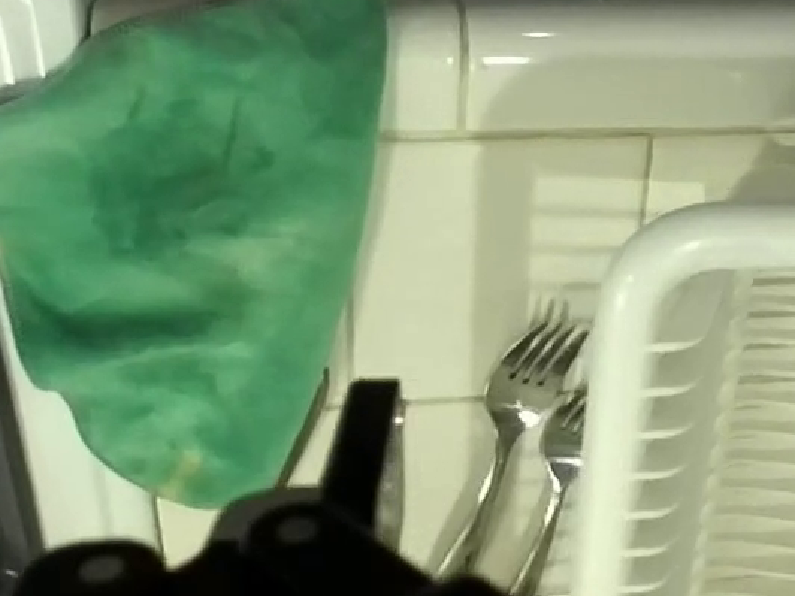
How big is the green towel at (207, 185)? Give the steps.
Physical span ≈ 15.8 cm
Edge pixels: (149, 18), (296, 435)
Span in pixels = √((296 − 149)² + (435 − 18)²) = 442 px
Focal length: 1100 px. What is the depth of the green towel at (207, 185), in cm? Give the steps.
Distance = focal length × physical span ÷ span in pixels = 1100 × 15.8 ÷ 442 = 39.3 cm
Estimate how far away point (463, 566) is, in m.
0.475
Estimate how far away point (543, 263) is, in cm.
42.1
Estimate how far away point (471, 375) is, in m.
0.440
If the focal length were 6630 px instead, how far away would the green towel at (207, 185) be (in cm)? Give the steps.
Distance = focal length × physical span ÷ span in pixels = 6630 × 15.8 ÷ 442 = 237.0 cm
